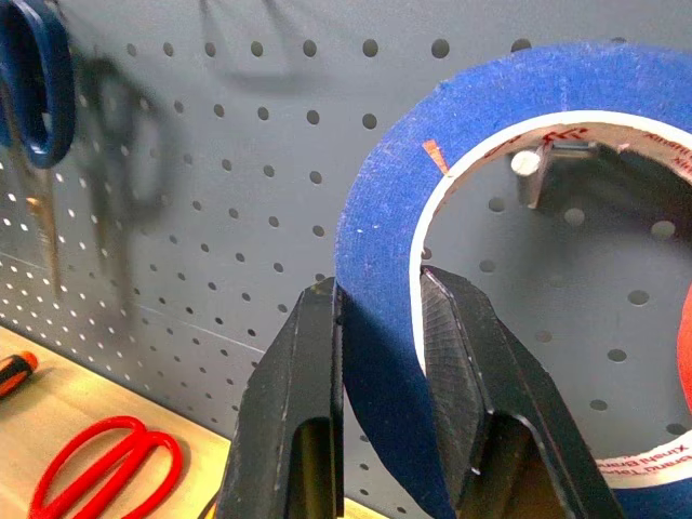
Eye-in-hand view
**Estimate the true distance between the point at column 386, row 30 and the blue tape roll near column 381, row 324. No need to be exact.**
11 centimetres

**Depth reading at the point at column 239, row 162? No need to be exact.**
20 centimetres

**How far is the point at column 62, row 34 from the point at column 162, row 182? No need to be exact.**
8 centimetres

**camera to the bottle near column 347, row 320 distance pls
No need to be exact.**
I can't see the bottle here.

